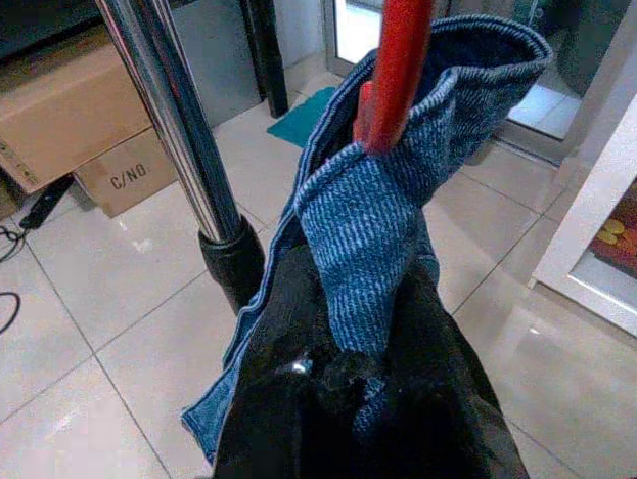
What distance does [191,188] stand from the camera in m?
0.171

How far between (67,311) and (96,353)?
0.162 metres

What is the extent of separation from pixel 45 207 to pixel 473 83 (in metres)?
1.469

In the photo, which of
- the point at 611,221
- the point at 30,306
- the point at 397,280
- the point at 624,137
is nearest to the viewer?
the point at 397,280

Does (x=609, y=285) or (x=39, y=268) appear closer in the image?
(x=609, y=285)

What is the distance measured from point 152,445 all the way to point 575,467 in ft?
2.643

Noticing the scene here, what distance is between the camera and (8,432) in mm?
882

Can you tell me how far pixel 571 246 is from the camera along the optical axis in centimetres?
80.5

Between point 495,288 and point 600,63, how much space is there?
22.13 inches

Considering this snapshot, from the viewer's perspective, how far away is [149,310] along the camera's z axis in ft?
3.307

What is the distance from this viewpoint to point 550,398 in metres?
0.826

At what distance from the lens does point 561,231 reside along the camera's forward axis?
799 millimetres

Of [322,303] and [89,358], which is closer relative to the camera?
[322,303]

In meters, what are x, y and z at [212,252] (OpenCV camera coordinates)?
(-0.053, 0.006, 0.204)

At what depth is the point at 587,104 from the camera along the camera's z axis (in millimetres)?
988

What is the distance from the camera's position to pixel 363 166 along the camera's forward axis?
5.8 cm

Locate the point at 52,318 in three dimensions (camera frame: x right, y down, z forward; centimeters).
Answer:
(-66.5, 19.8, 102.8)

